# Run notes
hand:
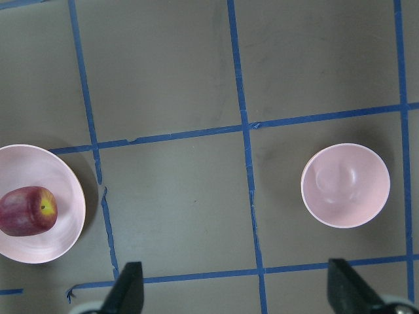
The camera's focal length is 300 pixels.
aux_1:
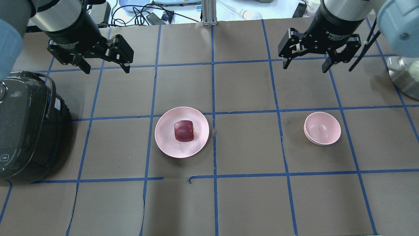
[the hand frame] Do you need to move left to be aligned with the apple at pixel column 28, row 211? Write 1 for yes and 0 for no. 1
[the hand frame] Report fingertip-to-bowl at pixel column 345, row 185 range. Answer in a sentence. Measured from the fingertips, the bowl at pixel column 345, row 185 is 362 mm away.
